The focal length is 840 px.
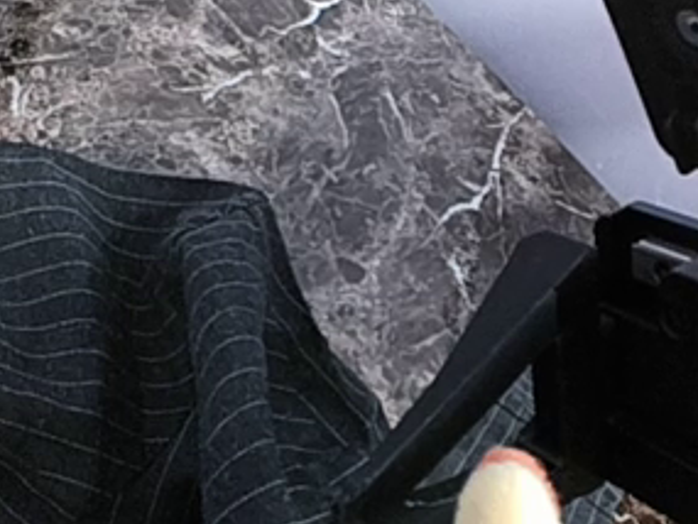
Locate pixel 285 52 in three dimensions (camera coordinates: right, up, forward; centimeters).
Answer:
(-4.0, 12.7, 50.0)

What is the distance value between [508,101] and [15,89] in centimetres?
38.6

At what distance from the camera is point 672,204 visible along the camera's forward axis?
0.68 meters

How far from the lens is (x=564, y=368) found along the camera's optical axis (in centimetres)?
17.8

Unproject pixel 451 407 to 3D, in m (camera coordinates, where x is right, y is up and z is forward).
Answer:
(0.020, -0.028, 0.160)

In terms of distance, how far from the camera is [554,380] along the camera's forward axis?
180mm

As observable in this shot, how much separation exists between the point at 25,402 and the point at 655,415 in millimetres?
183

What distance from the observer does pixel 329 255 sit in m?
0.42

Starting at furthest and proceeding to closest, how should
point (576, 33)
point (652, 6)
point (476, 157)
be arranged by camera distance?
point (576, 33) > point (476, 157) > point (652, 6)

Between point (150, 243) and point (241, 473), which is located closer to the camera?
point (241, 473)

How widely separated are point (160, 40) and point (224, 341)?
23.5 cm

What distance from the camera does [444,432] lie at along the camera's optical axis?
160 mm

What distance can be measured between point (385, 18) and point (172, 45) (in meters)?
0.20

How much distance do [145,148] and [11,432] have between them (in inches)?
7.28

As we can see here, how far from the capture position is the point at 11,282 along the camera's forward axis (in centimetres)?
27.9

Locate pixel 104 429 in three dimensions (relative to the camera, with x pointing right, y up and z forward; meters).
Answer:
(-0.080, -0.053, 0.263)

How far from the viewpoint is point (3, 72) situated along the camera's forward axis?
365mm

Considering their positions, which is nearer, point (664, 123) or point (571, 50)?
point (664, 123)

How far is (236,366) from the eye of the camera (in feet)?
0.85

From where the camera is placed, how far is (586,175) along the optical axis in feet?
2.12

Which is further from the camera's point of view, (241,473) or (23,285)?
(23,285)

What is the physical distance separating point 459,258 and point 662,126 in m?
0.34

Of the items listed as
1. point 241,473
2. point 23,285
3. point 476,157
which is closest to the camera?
point 241,473
